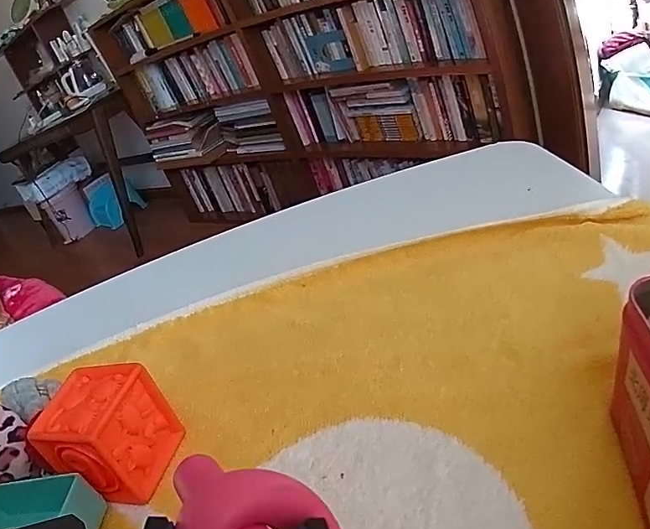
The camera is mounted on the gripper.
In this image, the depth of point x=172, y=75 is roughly 201.0 centimetres.
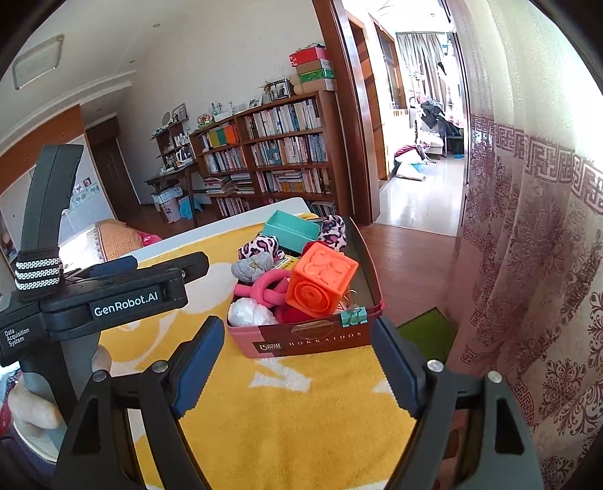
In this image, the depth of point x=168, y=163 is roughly 259.1 centimetres.
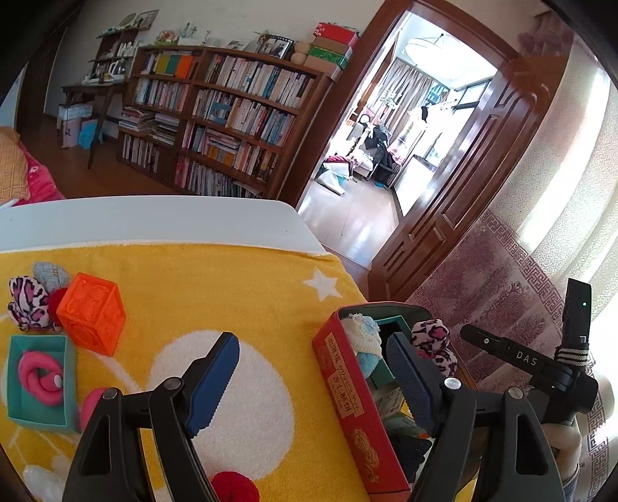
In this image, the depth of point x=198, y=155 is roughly 135.3 centimetres.
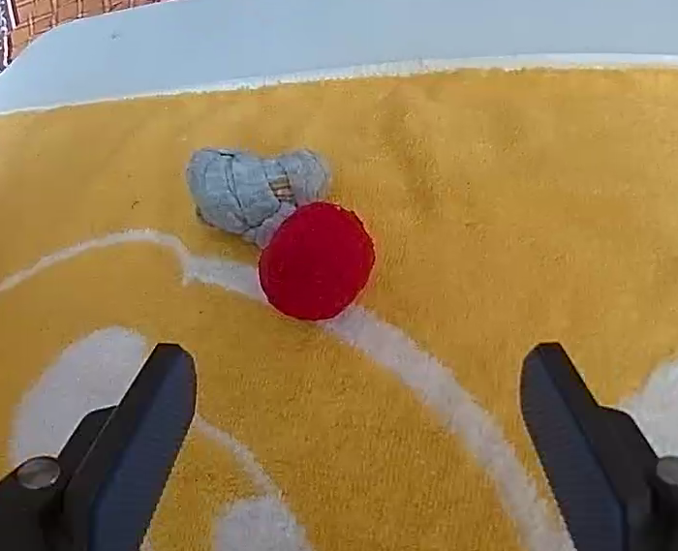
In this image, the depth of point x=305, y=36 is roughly 35.1 centimetres.
